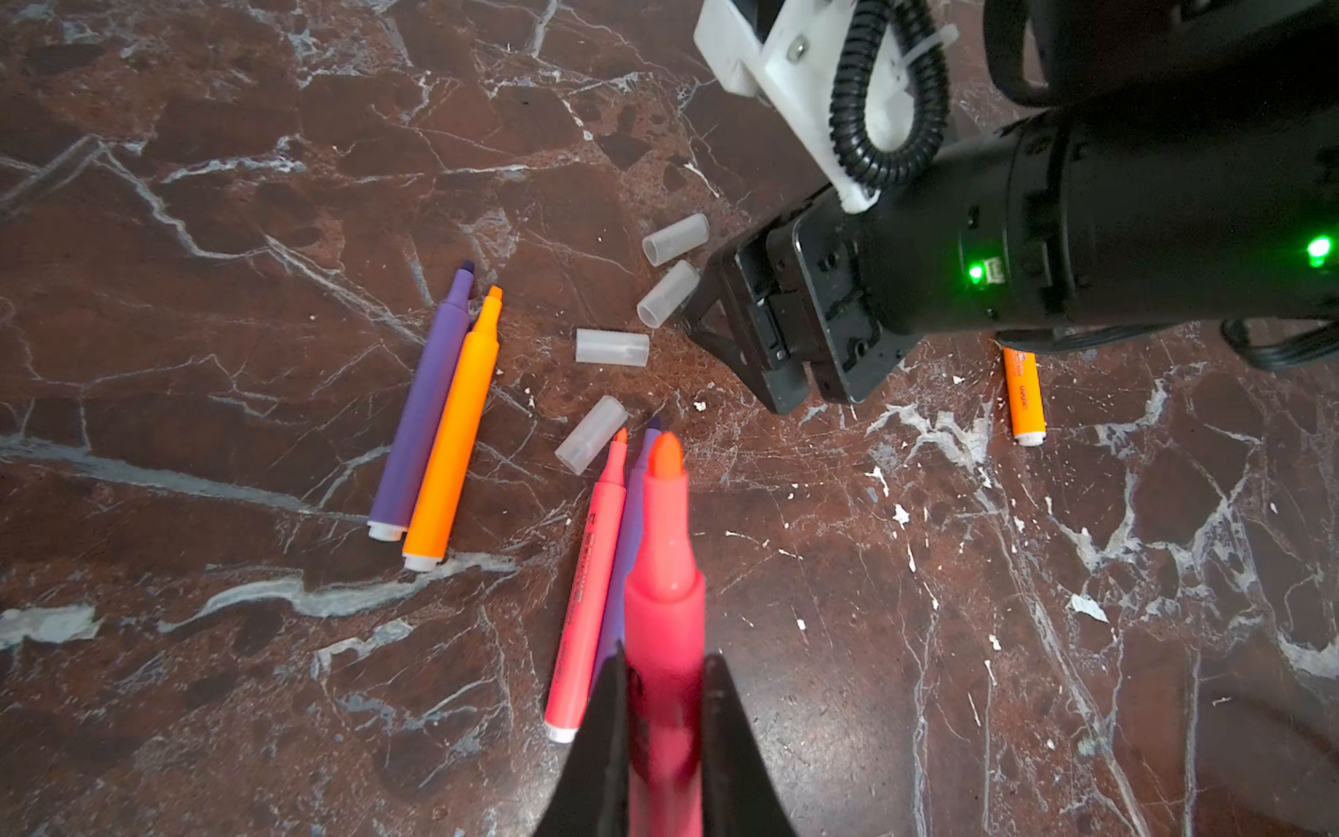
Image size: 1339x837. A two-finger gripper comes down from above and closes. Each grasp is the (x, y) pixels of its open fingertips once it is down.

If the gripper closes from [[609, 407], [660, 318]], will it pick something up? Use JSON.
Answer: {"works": false, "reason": "blocked"}

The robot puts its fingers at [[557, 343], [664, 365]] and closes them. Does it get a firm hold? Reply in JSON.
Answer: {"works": true}

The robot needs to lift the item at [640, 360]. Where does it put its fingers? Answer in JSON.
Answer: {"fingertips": [[559, 348], [660, 353]]}

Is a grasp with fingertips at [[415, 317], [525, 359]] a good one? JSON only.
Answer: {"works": true}

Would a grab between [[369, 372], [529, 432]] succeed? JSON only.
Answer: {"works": true}

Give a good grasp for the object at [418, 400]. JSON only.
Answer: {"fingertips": [[389, 392], [508, 418]]}

